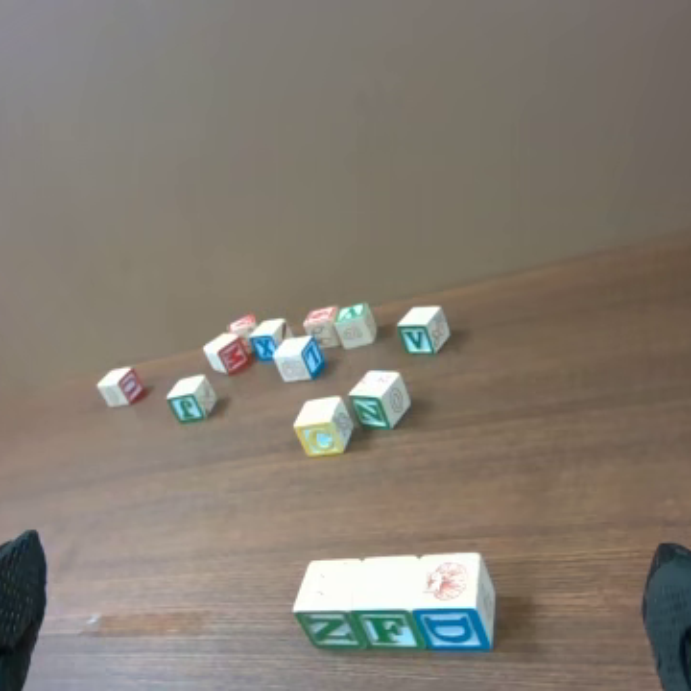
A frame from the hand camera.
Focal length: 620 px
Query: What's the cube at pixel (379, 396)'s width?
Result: 4.2 centimeters wide.
